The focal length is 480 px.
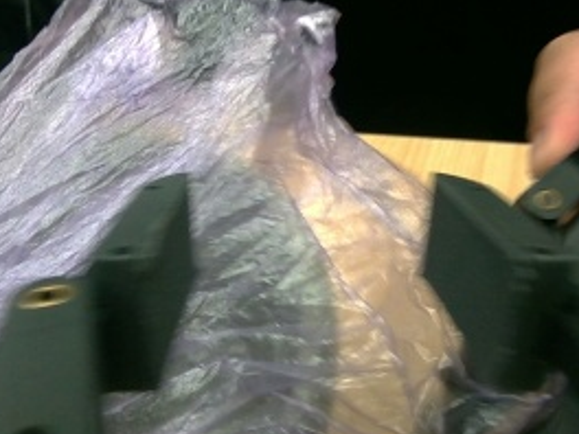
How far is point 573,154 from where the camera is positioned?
0.381 ft

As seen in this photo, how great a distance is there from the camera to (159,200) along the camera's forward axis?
72 millimetres

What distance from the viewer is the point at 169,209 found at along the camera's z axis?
6.9 cm

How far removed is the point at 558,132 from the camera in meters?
0.125

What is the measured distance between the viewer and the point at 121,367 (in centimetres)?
6.1

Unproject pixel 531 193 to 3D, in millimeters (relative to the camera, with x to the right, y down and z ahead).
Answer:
(59, -6, 117)

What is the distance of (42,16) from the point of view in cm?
170.8

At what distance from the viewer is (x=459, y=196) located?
0.070 metres

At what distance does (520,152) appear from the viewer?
45.5 cm

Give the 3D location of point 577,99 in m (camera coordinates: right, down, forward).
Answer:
(0.079, -0.032, 0.131)

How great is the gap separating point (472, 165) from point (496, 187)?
0.037m

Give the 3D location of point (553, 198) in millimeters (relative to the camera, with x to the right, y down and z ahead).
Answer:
(63, -5, 115)

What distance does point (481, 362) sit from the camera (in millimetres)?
64
